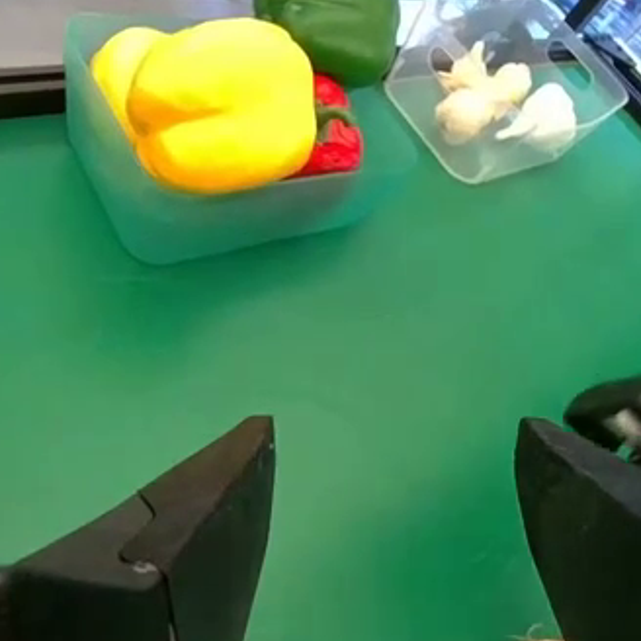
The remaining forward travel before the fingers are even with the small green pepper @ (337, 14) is 0.297 m.
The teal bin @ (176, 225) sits 0.240 m from the gripper's fingertips.
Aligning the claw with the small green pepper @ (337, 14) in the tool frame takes 0.001 m left and 0.105 m up.
